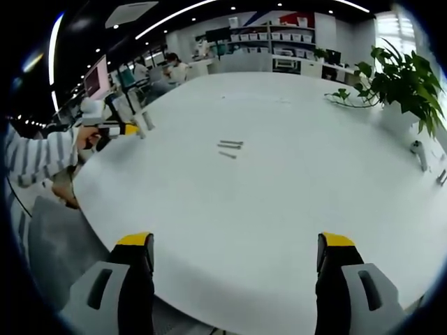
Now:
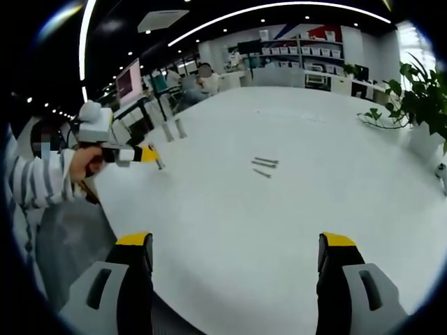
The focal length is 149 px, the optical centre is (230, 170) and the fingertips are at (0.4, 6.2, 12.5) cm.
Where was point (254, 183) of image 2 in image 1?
[220, 166]
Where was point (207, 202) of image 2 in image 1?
[177, 189]
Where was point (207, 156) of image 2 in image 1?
[174, 144]
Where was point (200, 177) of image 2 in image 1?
[169, 165]
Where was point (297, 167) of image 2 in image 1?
[263, 147]
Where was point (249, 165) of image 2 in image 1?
[215, 148]
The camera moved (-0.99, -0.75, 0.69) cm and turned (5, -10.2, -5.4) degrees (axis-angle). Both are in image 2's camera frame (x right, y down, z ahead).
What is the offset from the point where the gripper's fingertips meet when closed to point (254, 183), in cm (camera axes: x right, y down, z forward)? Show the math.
In image 1: (220, 166)
Lens distortion: small
Without the rotation = (220, 166) rotated by (-5, 10.2, 5.4) degrees = (246, 179)
Shift in x = 246 - 254 = -8 px, too small to triangulate
Depth by eye ≈ 26.0 cm
Right of the camera = (x - centre x) × depth / focal length = (254 - 230) × 26.0 / 149 = 4.2 cm
Down from the camera = (y - centre y) × depth / focal length = (183 - 170) × 26.0 / 149 = 2.3 cm
Offset = (right, down, depth) - fingertips = (4.2, 2.3, 26.0) - (0.4, 6.2, 12.5) = (3.8, -3.9, 13.5) cm
Between the fingers? no
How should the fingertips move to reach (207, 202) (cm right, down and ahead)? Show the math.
In image 1: (177, 189)
Lens distortion: small
Without the rotation = (177, 189) rotated by (-5, 10.2, 5.4) degrees = (203, 197)
Shift in y = 197 - 202 = -5 px, too small to triangulate
Depth by eye ≈ 24.8 cm
Right of the camera ≈ -4.0 cm
Down from the camera ≈ 5.5 cm
Offset = (right, down, depth) - fingertips = (-4.0, 5.5, 24.8) - (0.4, 6.2, 12.5) = (-4.4, -0.7, 12.3) cm
Between the fingers? no
